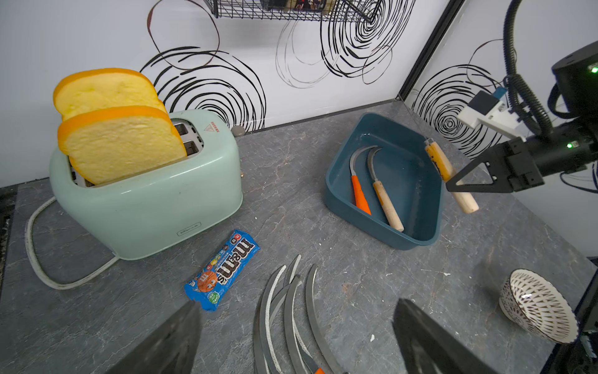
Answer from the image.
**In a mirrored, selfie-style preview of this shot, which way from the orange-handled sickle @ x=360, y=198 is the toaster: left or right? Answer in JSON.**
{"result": "right"}

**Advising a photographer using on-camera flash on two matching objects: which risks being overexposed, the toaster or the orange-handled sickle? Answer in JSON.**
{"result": "the toaster"}

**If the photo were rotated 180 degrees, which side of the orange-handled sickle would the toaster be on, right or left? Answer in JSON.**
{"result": "right"}

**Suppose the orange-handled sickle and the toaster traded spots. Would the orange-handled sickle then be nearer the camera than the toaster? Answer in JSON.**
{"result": "yes"}

